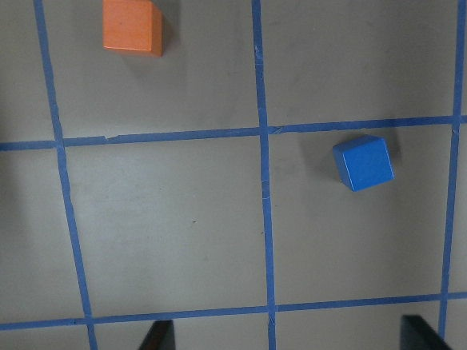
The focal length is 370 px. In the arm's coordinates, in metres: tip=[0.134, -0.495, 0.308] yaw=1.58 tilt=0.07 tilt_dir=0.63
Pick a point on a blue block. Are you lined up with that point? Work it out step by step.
Blue block: at (363, 161)
Where the gripper would land: (259, 199)
Gap right in the image ≈ 0.115 m
Gap up in the image ≈ 0.049 m
Image right, in the arm's axes = (cos(yaw), sin(yaw)) = (cos(1.58), sin(1.58)) = (-0.009, 1.000)
Image up, in the arm's axes = (-sin(yaw), cos(yaw)) = (-1.000, -0.009)
Move = gap right × image right + gap up × image up = 0.115 × (-0.009, 1.000) + 0.049 × (-1.000, -0.009) = (-0.050, 0.115) m
Target = tip + move = (0.134, -0.495) + (-0.050, 0.115) = (0.084, -0.380) m
Length of the move = √((-0.050)² + 0.115²) = 0.125 m
Lined up (within 0.02 m)? 0.125 ≥ 0.02, so no
